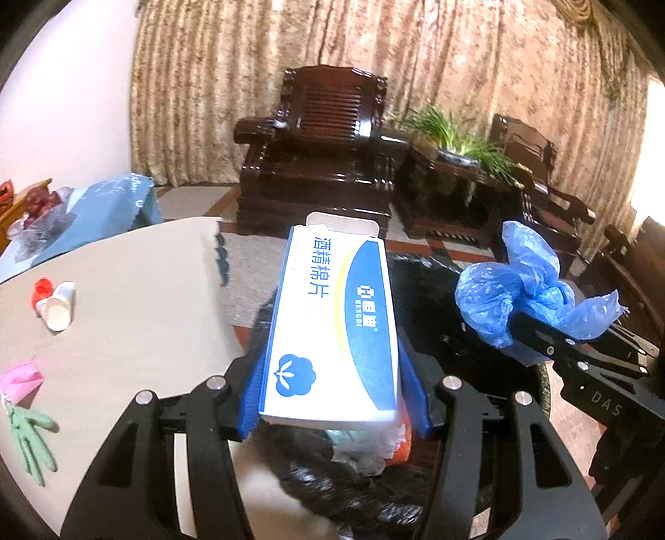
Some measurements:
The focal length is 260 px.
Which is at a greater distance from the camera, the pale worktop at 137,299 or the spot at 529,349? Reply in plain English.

Between the pale worktop at 137,299 and the spot at 529,349, the object deeper in the scene is the pale worktop at 137,299.

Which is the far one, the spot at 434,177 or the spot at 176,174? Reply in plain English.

Between the spot at 434,177 and the spot at 176,174, the greater distance from the camera belongs to the spot at 176,174.

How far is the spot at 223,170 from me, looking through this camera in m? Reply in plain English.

The spot at 223,170 has a depth from the camera of 1.917 m.

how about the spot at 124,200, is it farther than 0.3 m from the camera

Yes.

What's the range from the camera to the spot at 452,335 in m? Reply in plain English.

The camera is separated from the spot at 452,335 by 0.346 m.

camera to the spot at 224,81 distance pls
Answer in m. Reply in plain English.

The distance between the lens and the spot at 224,81 is 1.445 m.

